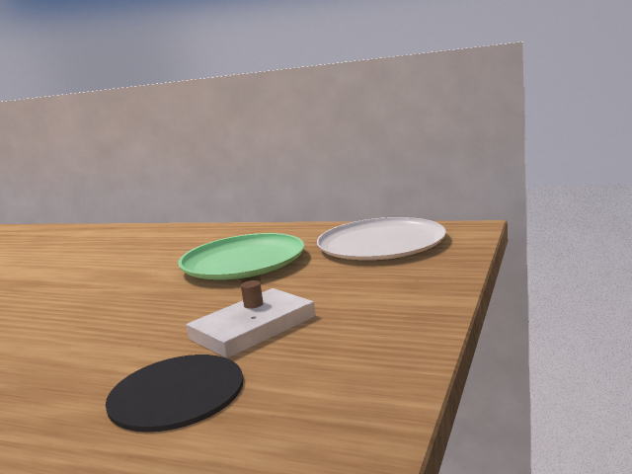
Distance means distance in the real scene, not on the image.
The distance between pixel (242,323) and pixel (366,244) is 24.7 cm.
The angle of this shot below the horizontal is 16°.
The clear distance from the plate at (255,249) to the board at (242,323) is 6.2 cm.
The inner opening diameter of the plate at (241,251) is 13.8 cm.
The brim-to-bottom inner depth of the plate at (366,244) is 0.8 cm.
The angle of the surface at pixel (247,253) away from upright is 90°.
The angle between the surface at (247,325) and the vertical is 89°.
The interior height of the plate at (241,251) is 1.1 cm.
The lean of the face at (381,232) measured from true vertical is 90°.
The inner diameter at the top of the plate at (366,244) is 14.7 cm.
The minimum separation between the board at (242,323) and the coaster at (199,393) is 0.5 cm.
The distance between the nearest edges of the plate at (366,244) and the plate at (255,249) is 1.6 cm.
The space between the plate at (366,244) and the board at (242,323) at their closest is 11.1 cm.
